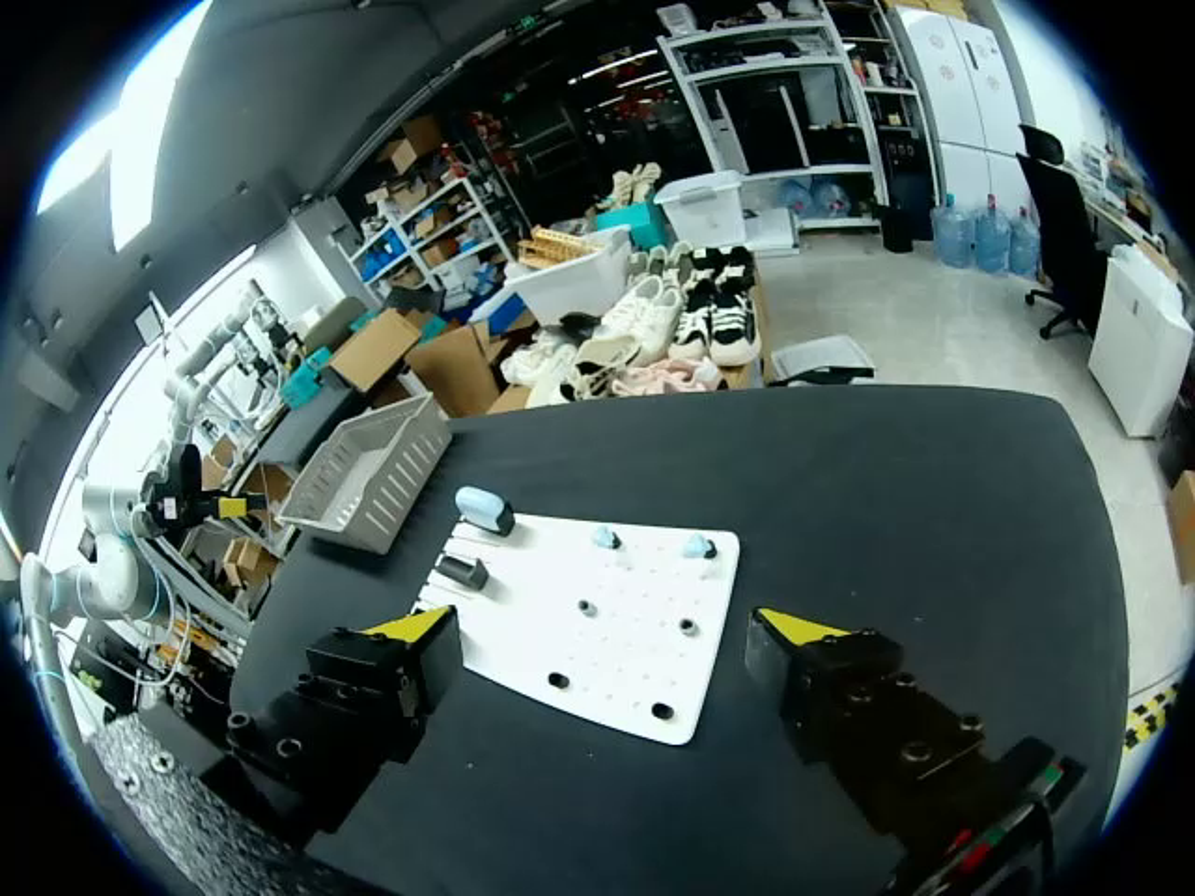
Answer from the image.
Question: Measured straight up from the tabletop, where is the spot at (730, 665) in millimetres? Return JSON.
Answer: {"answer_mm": 0}

